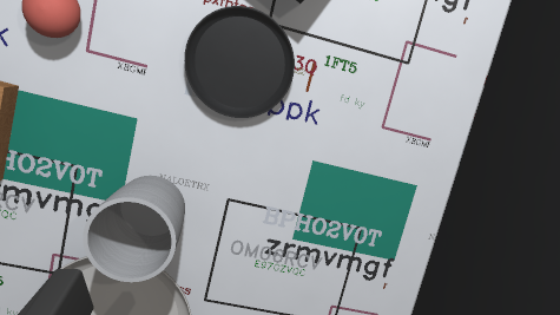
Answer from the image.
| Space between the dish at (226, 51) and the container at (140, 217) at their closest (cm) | 7 centimeters |
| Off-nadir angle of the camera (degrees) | 10° |
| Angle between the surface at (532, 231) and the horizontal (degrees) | 90° |
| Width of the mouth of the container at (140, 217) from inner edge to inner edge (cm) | 6 centimeters |
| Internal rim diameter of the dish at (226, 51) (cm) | 9 centimeters |
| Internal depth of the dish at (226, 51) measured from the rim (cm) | 1 centimeter |
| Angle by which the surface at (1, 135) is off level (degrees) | 89° |
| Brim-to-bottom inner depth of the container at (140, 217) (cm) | 9 centimeters |
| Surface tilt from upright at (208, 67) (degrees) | 90° |
